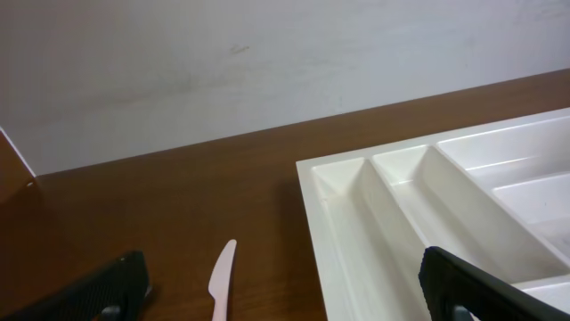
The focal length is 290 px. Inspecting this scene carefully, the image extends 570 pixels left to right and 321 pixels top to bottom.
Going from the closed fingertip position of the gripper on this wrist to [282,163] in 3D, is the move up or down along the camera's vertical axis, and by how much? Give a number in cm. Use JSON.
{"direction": "up", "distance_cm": 3.0}

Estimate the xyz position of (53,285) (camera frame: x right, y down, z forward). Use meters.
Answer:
(-0.280, 0.150, 0.345)

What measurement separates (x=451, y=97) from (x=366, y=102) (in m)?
0.17

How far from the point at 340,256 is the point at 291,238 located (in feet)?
0.21

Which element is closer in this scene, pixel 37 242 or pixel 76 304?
pixel 76 304

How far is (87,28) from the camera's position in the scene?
521mm

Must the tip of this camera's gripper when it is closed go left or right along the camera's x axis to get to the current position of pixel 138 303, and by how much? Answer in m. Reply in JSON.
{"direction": "left", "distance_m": 0.046}

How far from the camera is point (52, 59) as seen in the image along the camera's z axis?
1.771ft

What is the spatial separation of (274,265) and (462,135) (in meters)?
0.29

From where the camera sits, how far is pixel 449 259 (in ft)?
0.27

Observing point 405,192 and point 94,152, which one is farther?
point 94,152

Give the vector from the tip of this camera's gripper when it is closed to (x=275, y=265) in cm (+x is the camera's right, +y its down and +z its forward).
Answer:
(-1.0, 7.8, 21.5)

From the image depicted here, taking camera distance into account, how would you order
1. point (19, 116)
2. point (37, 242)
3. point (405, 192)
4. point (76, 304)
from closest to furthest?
1. point (76, 304)
2. point (405, 192)
3. point (37, 242)
4. point (19, 116)

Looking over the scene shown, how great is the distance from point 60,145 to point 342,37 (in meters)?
0.63

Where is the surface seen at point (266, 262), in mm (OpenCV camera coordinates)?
(-21, 110, 315)

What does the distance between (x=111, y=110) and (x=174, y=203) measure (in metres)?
0.29

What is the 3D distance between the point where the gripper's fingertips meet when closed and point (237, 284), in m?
0.23

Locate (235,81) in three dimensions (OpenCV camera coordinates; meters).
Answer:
(-0.100, -0.159, 0.577)

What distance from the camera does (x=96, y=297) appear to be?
2.78 inches

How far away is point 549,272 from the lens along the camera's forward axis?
0.21m

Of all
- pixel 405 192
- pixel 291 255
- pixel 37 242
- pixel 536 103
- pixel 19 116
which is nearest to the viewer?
pixel 291 255

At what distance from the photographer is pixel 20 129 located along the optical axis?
0.60 meters

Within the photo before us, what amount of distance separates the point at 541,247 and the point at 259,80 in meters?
0.49

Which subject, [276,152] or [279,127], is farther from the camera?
[279,127]

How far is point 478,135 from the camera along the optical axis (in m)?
0.37

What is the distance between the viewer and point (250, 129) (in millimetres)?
626

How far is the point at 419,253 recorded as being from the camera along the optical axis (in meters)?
0.25
